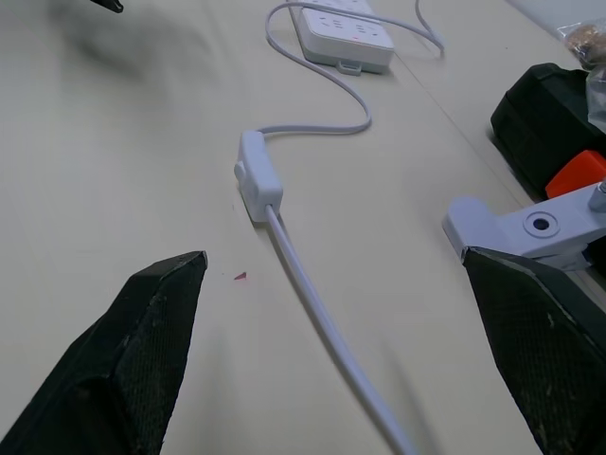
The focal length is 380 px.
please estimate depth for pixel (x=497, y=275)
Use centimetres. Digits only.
8.5
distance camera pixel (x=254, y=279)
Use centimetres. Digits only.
19.3
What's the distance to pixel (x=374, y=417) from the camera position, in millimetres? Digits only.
163
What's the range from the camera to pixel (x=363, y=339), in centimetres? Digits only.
18.6
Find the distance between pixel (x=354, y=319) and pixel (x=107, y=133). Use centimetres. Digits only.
18.5
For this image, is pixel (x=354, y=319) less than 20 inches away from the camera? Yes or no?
Yes.
